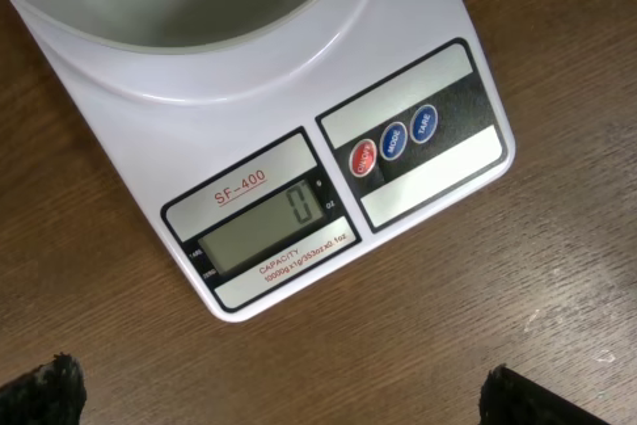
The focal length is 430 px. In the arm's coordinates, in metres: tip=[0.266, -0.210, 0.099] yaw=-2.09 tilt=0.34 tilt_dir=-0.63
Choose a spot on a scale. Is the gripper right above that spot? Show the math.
Scale: at (262, 197)
Going straight down, the gripper lands at: (280, 288)
Offset right in the picture ≈ -0.008 m
Offset up in the picture ≈ 0.040 m
Picture right, in the arm's axes = (cos(yaw), sin(yaw)) = (cos(-2.09), sin(-2.09)) = (-0.496, -0.868)
Picture up, in the arm's axes = (-sin(yaw), cos(yaw)) = (0.868, -0.496)
Move = offset right × picture right + offset up × picture up = -0.008 × (-0.496, -0.868) + 0.040 × (0.868, -0.496) = (0.039, -0.013) m
Target = tip + move = (0.266, -0.210) + (0.039, -0.013) = (0.305, -0.223) m
Distance to move = √(0.039² + (-0.013)²) = 0.041 m
Lined up (within 0.02 m)? 0.041 ≥ 0.02, so no
